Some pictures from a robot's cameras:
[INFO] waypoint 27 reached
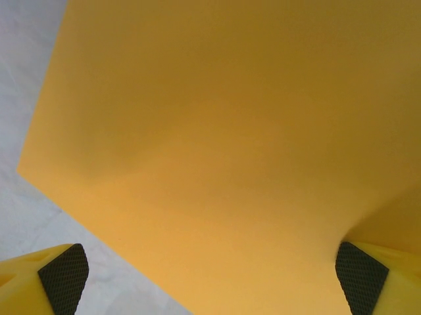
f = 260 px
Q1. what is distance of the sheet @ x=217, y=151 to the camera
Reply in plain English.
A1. The camera is 8.9 cm from the sheet @ x=217, y=151.

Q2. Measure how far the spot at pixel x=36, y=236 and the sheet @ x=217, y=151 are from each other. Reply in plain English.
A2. Around 14.7 cm, point to point.

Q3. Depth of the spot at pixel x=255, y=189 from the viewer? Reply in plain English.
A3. That's 9.2 cm.

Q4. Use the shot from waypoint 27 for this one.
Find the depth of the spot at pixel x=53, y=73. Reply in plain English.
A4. Maybe 9.6 cm.

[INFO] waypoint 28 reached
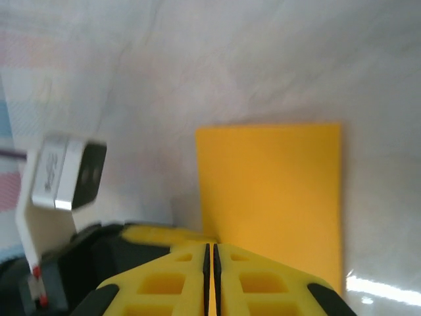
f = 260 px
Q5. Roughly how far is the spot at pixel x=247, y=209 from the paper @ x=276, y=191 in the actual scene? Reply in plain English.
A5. The distance is about 2.5 cm.

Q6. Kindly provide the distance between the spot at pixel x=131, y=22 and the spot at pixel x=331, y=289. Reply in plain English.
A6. That's roughly 22.4 cm.

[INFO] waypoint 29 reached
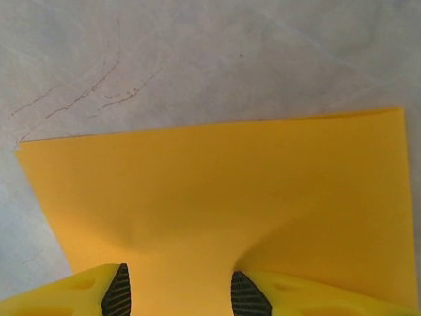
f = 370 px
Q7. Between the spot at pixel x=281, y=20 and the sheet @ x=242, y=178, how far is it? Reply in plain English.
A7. About 3.2 cm.

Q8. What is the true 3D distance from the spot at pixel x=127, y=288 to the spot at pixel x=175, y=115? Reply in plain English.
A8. Approximately 4.6 cm.

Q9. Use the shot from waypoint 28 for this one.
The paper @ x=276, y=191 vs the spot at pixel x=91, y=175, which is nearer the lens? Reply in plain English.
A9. The paper @ x=276, y=191 is the nearer one.

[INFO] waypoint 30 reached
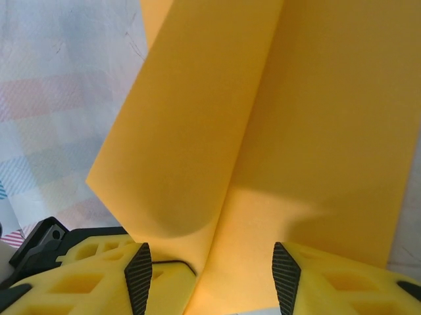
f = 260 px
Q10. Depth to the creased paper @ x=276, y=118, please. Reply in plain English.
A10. It's 8.1 cm away.

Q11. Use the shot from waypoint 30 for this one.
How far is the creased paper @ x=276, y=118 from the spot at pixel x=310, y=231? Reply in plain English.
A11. Around 4.0 cm, point to point.

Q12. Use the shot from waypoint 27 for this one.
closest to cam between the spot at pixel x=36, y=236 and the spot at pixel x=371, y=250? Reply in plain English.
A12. The spot at pixel x=371, y=250 is closer to the camera.

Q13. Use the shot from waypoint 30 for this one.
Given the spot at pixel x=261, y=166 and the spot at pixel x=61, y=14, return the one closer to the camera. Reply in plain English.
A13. That would be the spot at pixel x=261, y=166.

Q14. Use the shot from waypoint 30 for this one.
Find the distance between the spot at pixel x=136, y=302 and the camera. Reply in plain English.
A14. 7.9 cm from the camera.

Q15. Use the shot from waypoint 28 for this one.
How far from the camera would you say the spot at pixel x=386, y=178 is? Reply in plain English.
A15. It's 10.4 cm away.

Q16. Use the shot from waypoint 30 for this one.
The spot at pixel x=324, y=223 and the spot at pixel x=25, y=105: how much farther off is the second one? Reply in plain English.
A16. 17.4 cm farther.

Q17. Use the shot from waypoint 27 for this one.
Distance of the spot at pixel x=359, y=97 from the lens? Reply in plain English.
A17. Approximately 6.7 cm.

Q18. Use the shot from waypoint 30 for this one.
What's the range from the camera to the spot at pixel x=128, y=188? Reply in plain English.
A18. Its depth is about 9.1 cm.

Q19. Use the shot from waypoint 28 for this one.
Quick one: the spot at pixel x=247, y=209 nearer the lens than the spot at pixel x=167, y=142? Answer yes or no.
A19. Yes

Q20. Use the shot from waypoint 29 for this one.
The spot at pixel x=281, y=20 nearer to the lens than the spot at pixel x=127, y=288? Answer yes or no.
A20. Yes

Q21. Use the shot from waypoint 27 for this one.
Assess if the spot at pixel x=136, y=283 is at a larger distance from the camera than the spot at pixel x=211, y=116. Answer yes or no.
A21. Yes

